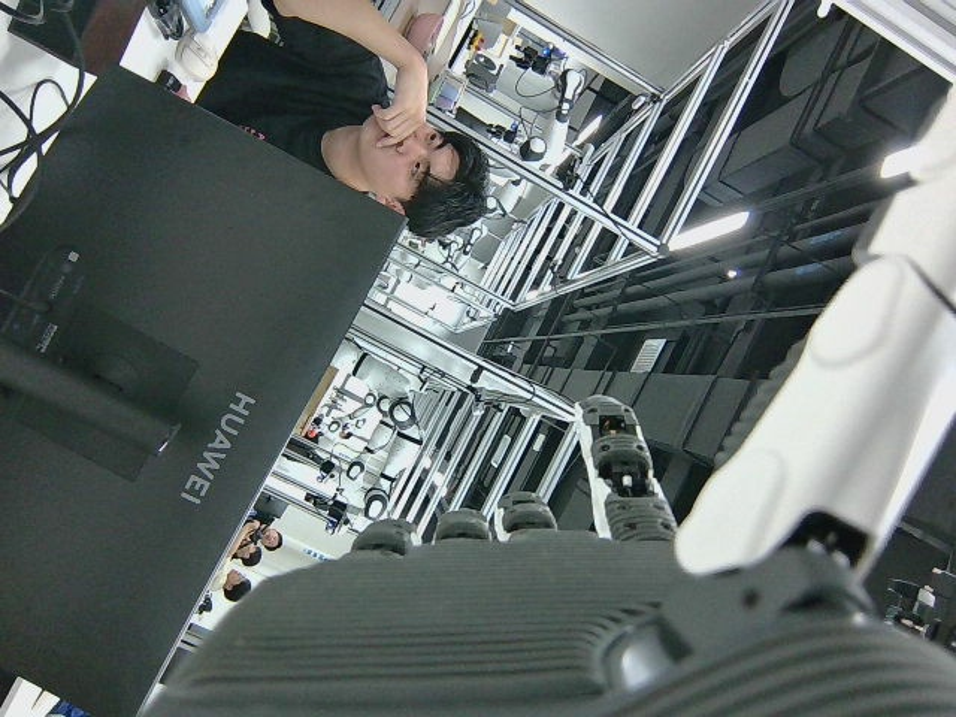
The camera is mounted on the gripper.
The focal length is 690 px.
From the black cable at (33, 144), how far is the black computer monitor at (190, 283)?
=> 18.5 centimetres.
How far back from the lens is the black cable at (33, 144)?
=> 61.4 centimetres.
